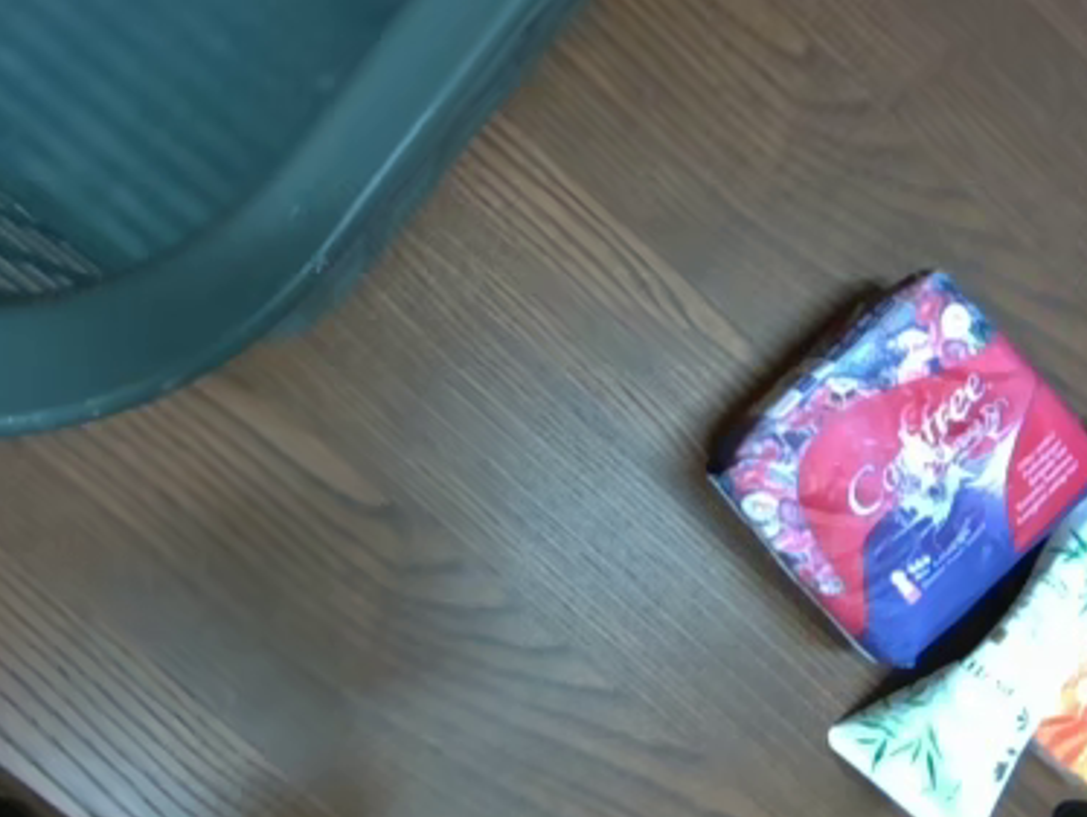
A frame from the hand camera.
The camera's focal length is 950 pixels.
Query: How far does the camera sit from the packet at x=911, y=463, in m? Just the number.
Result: 0.379
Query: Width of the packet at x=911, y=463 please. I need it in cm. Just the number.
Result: 13.3
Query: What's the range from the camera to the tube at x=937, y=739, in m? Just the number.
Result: 0.404
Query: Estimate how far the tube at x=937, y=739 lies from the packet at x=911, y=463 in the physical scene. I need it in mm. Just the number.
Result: 122
